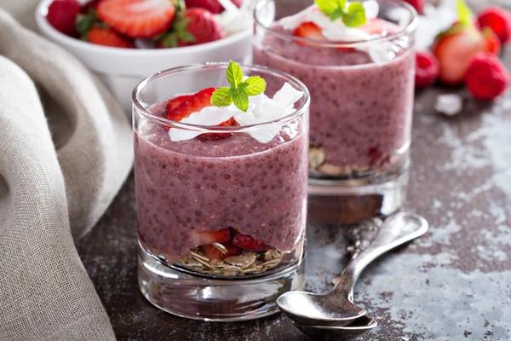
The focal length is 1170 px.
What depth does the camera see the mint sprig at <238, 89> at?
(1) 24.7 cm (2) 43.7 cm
(2) 43.7 cm
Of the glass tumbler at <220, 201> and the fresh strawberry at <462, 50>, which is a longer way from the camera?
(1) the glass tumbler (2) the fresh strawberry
(2) the fresh strawberry
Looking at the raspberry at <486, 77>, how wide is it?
2.4 cm
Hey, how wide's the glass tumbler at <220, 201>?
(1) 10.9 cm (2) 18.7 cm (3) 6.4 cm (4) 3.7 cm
(3) 6.4 cm
